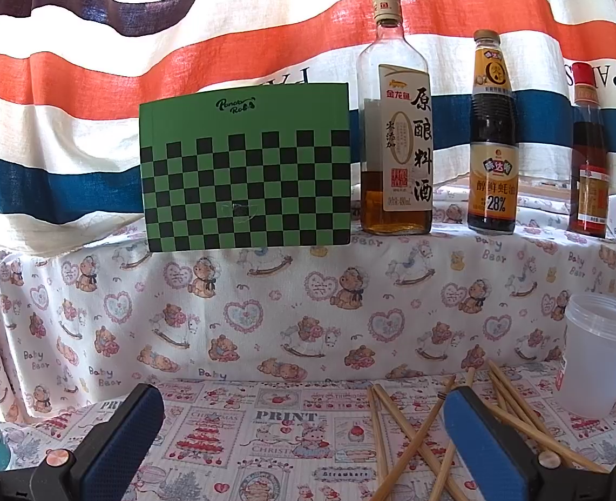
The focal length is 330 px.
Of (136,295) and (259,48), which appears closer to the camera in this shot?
(136,295)

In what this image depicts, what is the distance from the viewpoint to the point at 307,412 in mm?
269

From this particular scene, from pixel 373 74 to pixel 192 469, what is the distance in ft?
1.184

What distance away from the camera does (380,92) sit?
271 mm

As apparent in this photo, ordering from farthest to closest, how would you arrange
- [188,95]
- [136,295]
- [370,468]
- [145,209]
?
[136,295] > [145,209] > [188,95] > [370,468]

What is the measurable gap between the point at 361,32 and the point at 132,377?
1.511ft

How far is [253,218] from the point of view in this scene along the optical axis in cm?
26.2

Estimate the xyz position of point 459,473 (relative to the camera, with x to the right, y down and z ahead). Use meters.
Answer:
(0.112, 0.156, 0.181)

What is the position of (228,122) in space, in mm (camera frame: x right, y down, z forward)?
(-61, -101, 242)

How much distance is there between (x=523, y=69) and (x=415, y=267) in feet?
0.913

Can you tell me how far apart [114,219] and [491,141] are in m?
0.429

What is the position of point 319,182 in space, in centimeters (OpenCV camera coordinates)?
(0.9, -5.3, 25.6)

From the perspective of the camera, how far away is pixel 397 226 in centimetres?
30.4

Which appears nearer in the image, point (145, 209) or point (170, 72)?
point (145, 209)

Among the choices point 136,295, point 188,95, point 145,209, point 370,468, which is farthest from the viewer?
point 136,295

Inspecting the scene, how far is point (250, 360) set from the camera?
0.304 meters

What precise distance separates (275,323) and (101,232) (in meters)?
0.228

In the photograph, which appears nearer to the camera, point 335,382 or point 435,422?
point 435,422

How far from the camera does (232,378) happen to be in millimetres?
311

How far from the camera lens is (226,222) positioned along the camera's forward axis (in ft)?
0.861

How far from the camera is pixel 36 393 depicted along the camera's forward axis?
11.38 inches

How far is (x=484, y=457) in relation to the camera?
0.226 ft

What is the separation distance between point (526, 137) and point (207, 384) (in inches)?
17.74
